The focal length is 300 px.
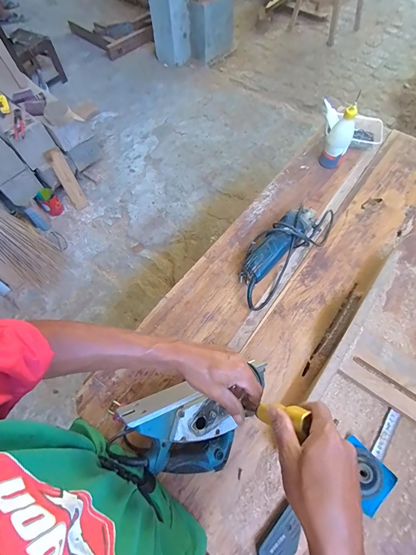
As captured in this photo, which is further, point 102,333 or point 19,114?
point 19,114

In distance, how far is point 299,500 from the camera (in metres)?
0.268

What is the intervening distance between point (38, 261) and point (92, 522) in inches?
59.50

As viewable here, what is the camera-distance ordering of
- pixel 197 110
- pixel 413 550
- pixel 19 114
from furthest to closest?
pixel 197 110
pixel 19 114
pixel 413 550

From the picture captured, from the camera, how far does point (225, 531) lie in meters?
0.523

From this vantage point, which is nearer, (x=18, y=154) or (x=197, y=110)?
(x=18, y=154)

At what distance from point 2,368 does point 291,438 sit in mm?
308

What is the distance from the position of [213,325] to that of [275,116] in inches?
75.97

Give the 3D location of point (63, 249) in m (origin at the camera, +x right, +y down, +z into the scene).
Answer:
(-0.806, -0.154, 1.652)

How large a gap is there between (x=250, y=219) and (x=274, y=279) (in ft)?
0.629

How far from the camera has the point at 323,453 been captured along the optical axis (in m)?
0.281

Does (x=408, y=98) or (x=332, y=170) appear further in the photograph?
(x=408, y=98)

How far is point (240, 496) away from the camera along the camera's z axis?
21.44 inches

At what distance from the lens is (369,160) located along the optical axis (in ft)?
3.008

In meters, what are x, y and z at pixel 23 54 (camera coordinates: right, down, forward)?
(-1.232, -1.492, 1.979)

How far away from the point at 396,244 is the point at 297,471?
2.311ft

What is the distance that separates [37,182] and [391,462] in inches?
73.12

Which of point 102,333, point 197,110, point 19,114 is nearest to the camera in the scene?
point 102,333

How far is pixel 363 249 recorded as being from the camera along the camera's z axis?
78.4 cm

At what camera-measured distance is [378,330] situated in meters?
0.680

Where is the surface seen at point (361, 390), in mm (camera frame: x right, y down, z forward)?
(324, 240, 627)

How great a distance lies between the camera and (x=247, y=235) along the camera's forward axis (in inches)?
31.85

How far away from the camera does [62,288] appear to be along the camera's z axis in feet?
5.212
